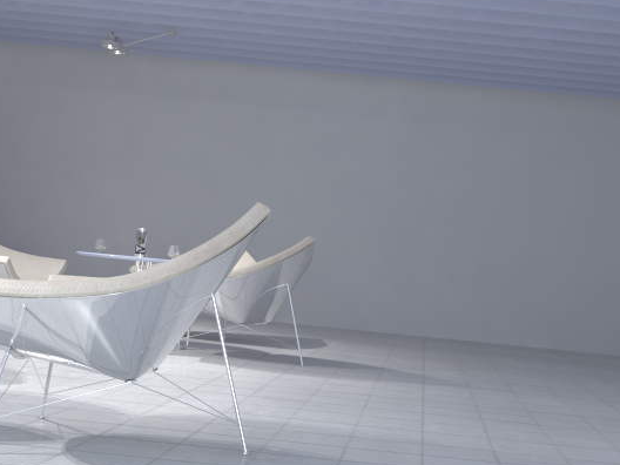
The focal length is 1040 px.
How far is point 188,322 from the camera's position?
10.2 feet

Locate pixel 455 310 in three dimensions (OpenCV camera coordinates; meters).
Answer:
(1.44, 0.77, 10.23)

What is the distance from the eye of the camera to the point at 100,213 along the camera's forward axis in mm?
10664

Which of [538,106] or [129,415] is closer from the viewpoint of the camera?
[129,415]

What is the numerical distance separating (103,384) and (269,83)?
644cm

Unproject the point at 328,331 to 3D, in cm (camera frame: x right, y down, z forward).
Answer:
(17, 91, 959)

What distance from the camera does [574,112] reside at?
10184 mm

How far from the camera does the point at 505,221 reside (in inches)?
402

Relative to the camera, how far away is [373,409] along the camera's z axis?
14.5 ft

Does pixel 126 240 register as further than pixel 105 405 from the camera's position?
Yes

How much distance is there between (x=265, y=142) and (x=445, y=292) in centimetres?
234

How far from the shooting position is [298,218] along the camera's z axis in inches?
411

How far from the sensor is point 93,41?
32.6 ft

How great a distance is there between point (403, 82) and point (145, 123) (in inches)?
103

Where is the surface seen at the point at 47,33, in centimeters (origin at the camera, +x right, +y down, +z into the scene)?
(-242, -184, 997)

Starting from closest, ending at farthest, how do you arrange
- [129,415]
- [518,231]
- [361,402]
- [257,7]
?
[129,415] < [361,402] < [257,7] < [518,231]

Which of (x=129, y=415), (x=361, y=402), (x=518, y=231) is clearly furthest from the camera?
(x=518, y=231)

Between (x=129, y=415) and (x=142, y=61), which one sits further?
(x=142, y=61)

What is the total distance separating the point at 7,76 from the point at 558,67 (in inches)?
218

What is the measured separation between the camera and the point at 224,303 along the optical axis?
596 cm

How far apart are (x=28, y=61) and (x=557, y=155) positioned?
17.7 ft

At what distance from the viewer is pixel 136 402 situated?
4044 mm

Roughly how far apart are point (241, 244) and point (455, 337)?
7424mm
